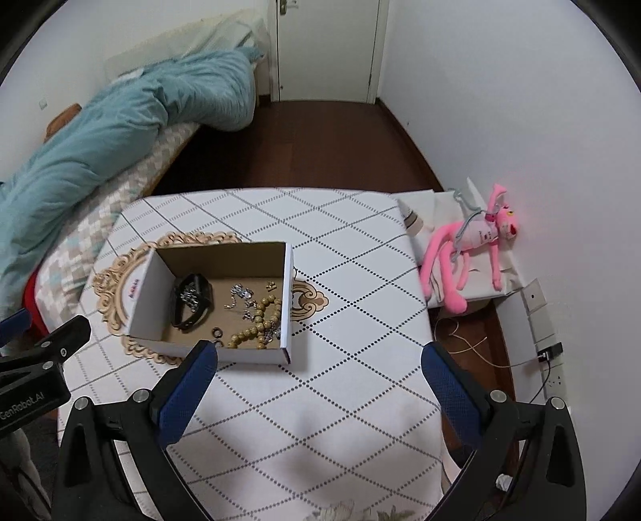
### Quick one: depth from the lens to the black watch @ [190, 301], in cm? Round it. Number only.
29

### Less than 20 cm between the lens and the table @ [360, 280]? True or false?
False.

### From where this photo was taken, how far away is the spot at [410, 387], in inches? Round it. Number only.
10

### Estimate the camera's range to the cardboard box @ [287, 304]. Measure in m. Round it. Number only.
0.23

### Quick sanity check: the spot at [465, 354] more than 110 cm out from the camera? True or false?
False.

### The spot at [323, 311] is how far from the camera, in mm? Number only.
302

